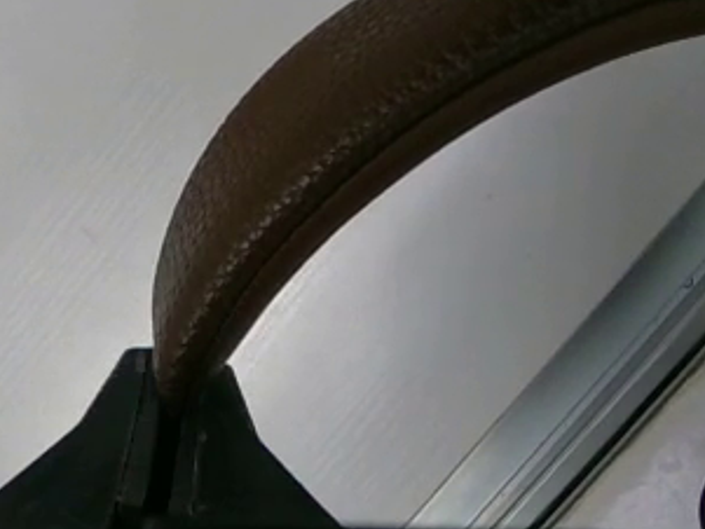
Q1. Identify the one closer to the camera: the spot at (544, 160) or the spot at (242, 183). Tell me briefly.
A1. Should be the spot at (242, 183).

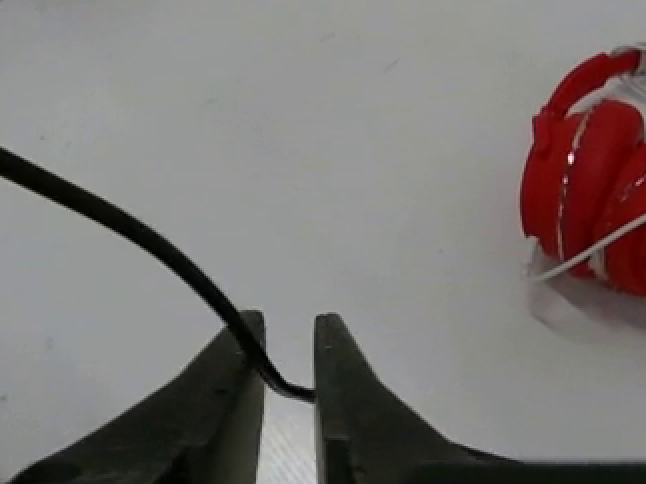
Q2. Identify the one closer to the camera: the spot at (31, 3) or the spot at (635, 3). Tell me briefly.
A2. Should be the spot at (635, 3).

